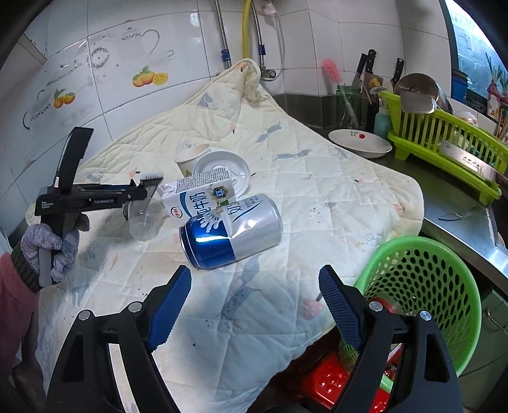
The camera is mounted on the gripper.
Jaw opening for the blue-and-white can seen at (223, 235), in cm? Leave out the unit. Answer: 6.4
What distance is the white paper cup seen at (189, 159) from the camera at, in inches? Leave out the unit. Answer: 11.6
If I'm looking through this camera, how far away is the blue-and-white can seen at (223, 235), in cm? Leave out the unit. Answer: 20.3
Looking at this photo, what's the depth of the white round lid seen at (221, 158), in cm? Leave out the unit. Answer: 29.7
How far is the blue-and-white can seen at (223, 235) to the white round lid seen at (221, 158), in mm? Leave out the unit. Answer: 147
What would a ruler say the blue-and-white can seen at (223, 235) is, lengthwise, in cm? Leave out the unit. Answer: 11.2
